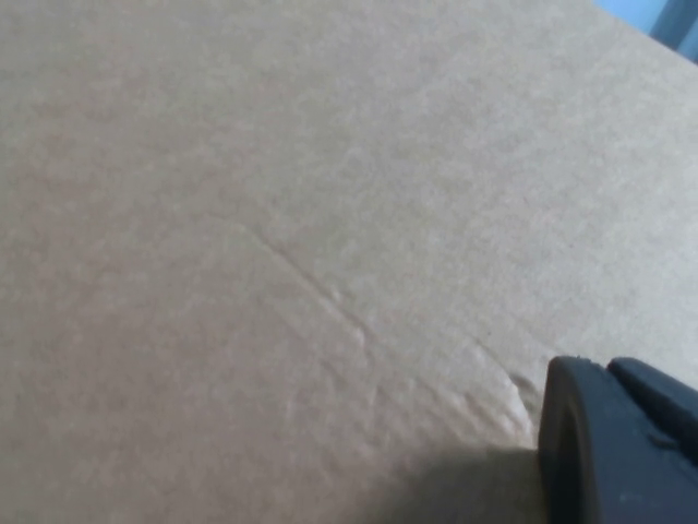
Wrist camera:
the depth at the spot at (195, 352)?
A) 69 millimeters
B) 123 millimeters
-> B) 123 millimeters
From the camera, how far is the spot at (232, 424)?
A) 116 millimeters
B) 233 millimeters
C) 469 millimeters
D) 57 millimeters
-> A) 116 millimeters
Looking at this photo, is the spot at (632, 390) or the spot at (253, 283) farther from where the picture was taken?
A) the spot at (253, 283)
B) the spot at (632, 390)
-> A) the spot at (253, 283)
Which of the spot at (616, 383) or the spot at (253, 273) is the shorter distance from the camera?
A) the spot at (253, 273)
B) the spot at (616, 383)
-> B) the spot at (616, 383)
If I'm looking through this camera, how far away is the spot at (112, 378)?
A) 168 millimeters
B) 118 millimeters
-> B) 118 millimeters
